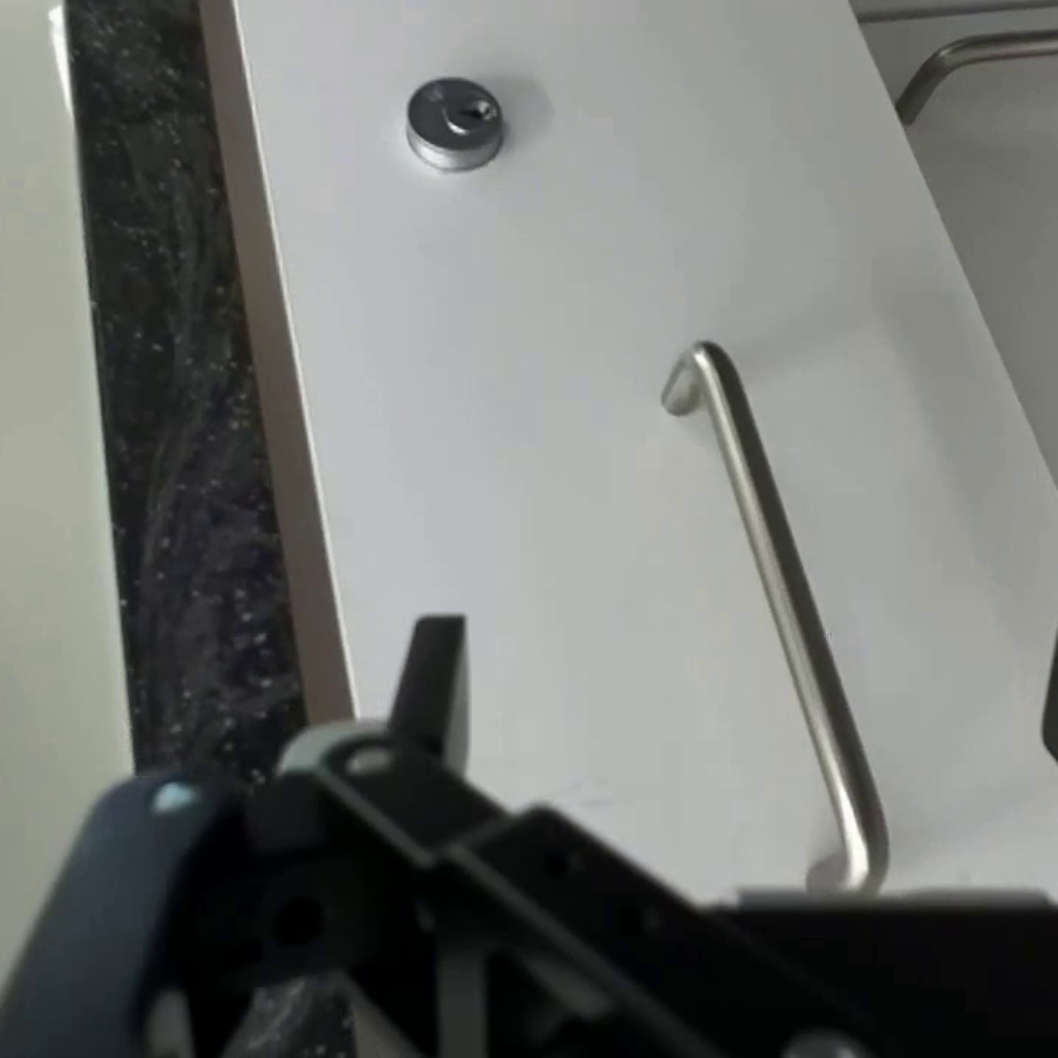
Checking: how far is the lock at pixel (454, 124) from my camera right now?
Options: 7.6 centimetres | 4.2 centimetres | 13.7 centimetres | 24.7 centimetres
24.7 centimetres
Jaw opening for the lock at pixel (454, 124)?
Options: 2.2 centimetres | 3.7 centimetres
2.2 centimetres
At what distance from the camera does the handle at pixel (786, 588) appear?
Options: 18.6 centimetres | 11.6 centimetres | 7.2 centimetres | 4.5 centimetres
18.6 centimetres
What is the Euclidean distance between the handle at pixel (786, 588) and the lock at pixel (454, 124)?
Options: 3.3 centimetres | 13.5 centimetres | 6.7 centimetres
13.5 centimetres
